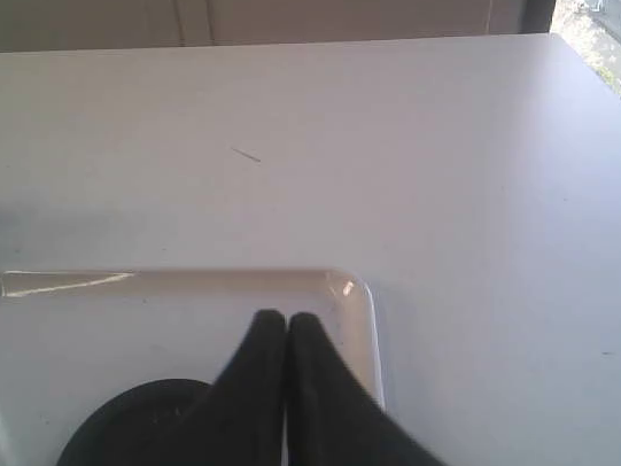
- closer to viewer point (273, 288) vs the black plate near (119, 450): the black plate near (119, 450)
- lens-to-point (217, 164) distance: 47.5 centimetres
- point (286, 203) distance from lens: 42.3 centimetres
- point (574, 110) camera distance: 51.0 centimetres
